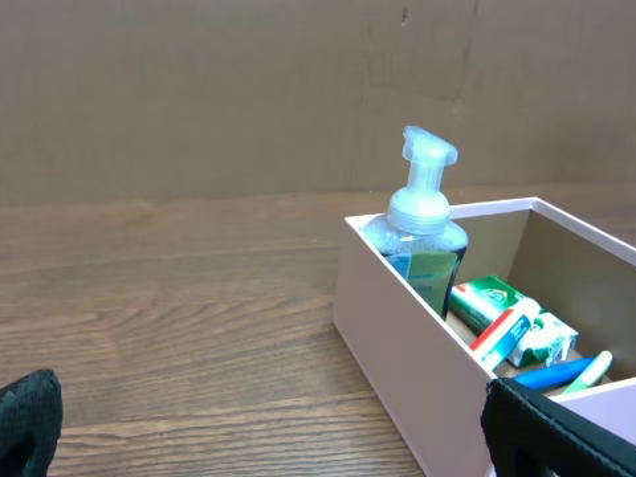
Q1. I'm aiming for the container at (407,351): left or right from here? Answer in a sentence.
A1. The container at (407,351) lies to the gripper's right.

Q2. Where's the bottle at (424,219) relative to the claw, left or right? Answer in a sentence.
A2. To bring the tool in line with the bottle at (424,219), nudge it right.

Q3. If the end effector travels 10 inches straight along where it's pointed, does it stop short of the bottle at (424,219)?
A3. no

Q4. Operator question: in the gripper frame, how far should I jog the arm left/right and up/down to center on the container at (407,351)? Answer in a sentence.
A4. The in-plane displacement from the gripper axis to the container at (407,351) amounts to 3.1 inches to the right and 4.0 inches down.

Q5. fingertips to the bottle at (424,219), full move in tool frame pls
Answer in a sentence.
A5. Using the gripper's own axes, the move from the fingertips to the bottle at (424,219) is 4.0 inches to the right, 1.8 inches down and 8.0 inches forward.

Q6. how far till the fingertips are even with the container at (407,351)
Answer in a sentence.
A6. The gripper's remaining advance to be level with the container at (407,351) is 5.2 inches.

